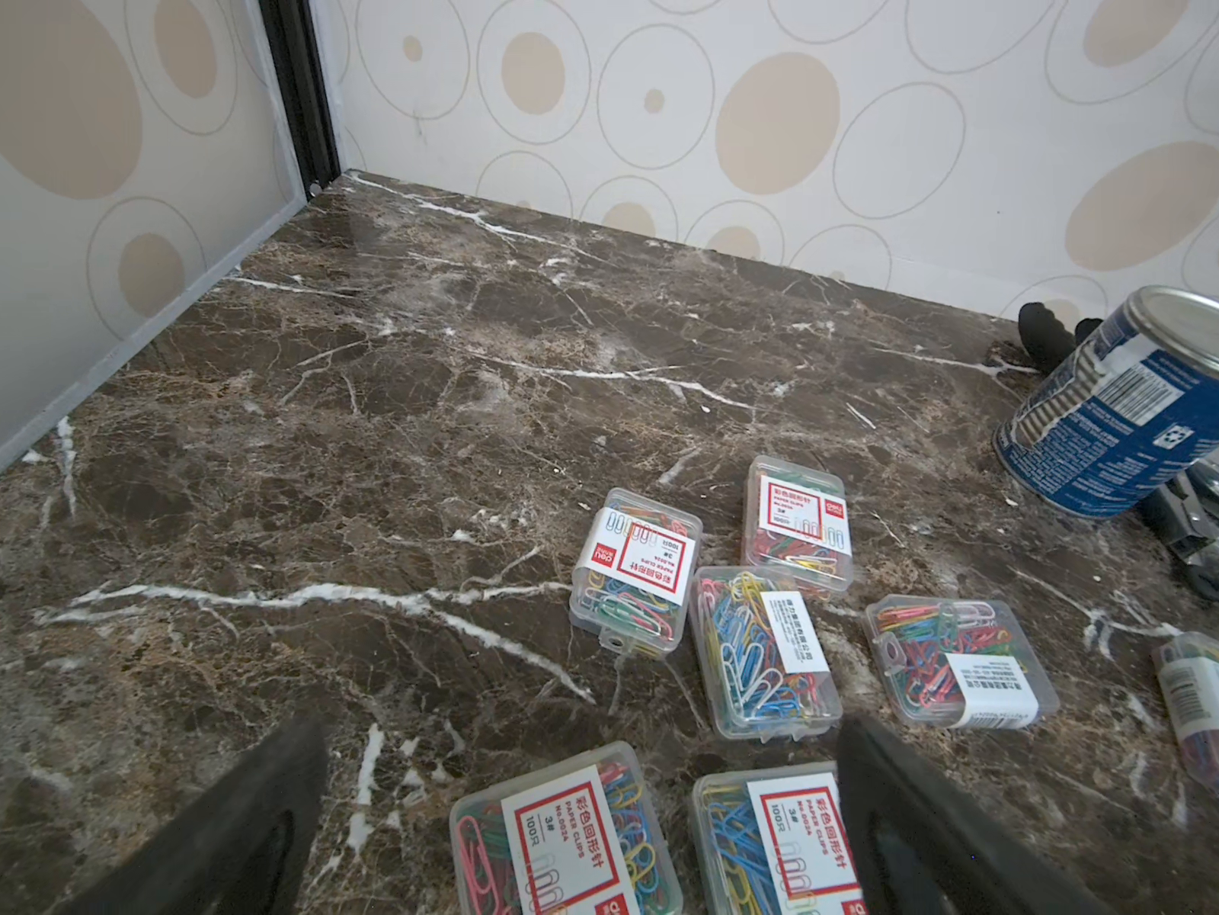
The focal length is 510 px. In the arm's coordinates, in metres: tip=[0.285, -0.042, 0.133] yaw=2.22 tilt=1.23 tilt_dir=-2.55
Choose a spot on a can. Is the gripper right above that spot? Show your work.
Can: at (1179, 373)
Spot straight below the gripper: (529, 842)
Offset right in the picture ~ 0.329 m
Offset up in the picture ~ 0.189 m
Picture right, in the arm's axes = (cos(yaw), sin(yaw)) = (cos(2.22), sin(2.22)) = (-0.605, 0.797)
Picture up, in the arm's axes = (-sin(yaw), cos(yaw)) = (-0.797, -0.605)
Move = offset right * picture right + offset up * picture up = 0.329 * (-0.605, 0.797) + 0.189 * (-0.797, -0.605) = (-0.350, 0.148) m
Target = tip + move = (0.285, -0.042) + (-0.350, 0.148) = (-0.065, 0.106) m
Length of the move = sqrt((-0.350)**2 + 0.148**2) = 0.380 m
Lined up (within 0.02 m)? 0.380 >= 0.02, so no
